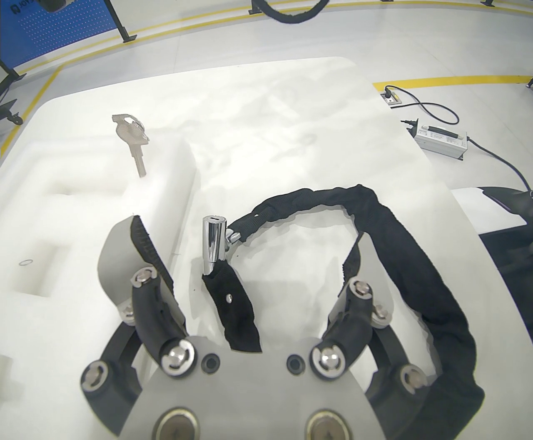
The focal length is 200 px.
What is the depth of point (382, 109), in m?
0.275
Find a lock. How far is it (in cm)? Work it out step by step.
Position in the image: (214, 240)
Opposite edges: (214, 215), (214, 263)
Size in the image = 263 - 215 = 48 px
Actual size ~ 3.9 cm
Distance from the camera = focal length * actual size / size in the image = 200 * 3.9 / 48 = 16.2 cm
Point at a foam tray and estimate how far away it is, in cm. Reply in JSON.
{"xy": [49, 175], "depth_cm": 20.5}
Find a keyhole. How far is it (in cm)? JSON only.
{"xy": [214, 218], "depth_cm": 15.7}
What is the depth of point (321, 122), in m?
0.269
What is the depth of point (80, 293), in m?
0.143
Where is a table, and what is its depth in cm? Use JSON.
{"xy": [290, 124], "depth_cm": 27.0}
